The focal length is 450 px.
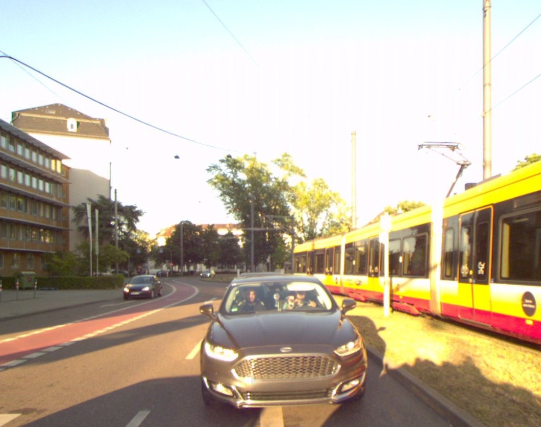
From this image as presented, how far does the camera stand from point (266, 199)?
70.6 metres

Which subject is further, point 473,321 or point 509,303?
point 473,321

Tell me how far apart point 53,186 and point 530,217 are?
60.8m

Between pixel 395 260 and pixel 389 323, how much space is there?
111 inches

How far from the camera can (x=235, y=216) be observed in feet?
240

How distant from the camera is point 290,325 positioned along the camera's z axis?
5178 mm

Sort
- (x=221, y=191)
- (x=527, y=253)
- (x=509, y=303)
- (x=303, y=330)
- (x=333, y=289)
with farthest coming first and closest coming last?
(x=221, y=191) → (x=333, y=289) → (x=527, y=253) → (x=509, y=303) → (x=303, y=330)

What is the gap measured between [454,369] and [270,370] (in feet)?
12.6

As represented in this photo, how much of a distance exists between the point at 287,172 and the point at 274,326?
72.8 m

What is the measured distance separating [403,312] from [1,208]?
145ft

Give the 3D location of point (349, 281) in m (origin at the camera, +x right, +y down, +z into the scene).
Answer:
(3.71, 3.29, 20.92)

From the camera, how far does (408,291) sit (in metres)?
13.4

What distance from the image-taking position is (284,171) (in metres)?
74.0

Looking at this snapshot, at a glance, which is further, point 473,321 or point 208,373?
point 473,321

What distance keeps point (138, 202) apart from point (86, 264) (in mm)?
18683

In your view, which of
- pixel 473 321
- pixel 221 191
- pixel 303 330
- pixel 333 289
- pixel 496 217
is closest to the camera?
pixel 303 330

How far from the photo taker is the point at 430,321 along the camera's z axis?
43.1 feet

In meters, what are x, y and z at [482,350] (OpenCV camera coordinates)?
(4.13, 2.68, 8.43)

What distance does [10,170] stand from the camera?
155 ft

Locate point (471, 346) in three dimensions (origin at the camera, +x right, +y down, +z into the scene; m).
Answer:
(4.01, 2.68, 8.68)

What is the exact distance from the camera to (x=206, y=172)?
6888 cm

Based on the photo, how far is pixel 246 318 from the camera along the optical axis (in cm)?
650

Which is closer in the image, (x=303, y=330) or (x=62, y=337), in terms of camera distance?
(x=303, y=330)
